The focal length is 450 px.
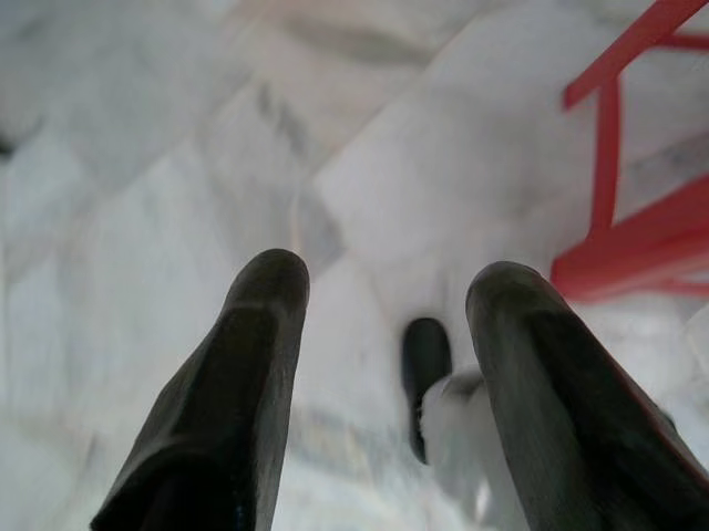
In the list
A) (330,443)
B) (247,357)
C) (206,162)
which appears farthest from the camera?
(206,162)

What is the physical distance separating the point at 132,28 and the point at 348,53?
0.434 m

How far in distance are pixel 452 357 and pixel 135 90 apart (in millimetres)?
724

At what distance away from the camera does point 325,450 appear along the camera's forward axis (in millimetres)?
619

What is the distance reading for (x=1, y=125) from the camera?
84.2 cm

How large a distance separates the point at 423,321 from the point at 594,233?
24.2cm

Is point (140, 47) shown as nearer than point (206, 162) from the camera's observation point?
No

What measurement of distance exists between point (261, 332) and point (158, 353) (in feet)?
2.181

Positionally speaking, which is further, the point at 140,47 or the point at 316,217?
the point at 140,47

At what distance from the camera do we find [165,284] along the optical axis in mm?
680

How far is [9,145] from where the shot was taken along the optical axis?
0.832 metres

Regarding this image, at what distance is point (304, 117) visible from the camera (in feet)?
2.314

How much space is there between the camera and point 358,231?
26.05 inches

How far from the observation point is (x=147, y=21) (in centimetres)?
83.8

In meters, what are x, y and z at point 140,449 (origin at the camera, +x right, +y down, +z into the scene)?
(-0.030, 0.026, 0.061)

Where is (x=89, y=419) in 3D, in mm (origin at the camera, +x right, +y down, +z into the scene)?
(-394, 231, 657)

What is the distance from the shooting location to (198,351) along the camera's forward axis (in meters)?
0.068
